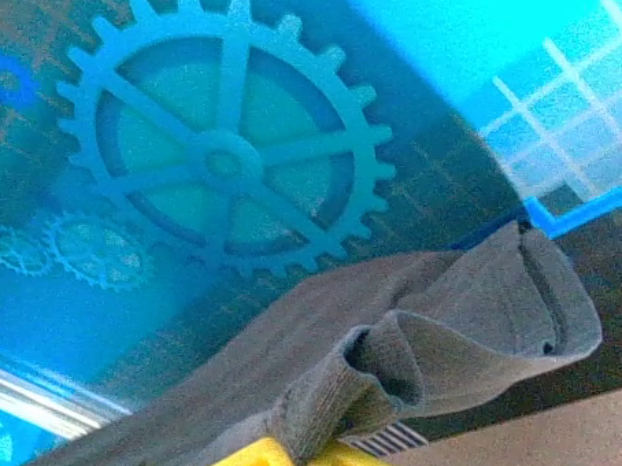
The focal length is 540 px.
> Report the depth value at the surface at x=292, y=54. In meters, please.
0.385 m
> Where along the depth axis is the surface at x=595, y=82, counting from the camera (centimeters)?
36.7 cm
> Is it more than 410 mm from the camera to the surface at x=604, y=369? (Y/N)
Y
